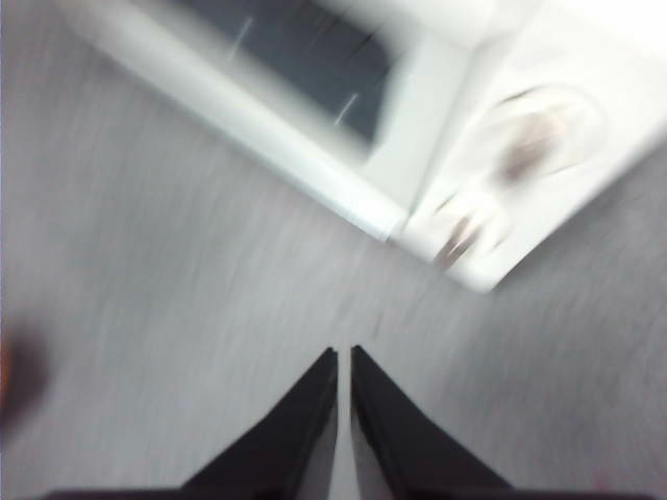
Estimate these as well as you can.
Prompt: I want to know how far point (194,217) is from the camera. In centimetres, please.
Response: 32.7

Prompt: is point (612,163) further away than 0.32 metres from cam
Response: No

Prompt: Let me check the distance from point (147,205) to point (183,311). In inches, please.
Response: 3.3

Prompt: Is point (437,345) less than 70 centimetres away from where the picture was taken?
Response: Yes

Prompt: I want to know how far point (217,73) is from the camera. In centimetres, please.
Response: 32.4

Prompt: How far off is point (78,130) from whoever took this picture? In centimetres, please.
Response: 34.6

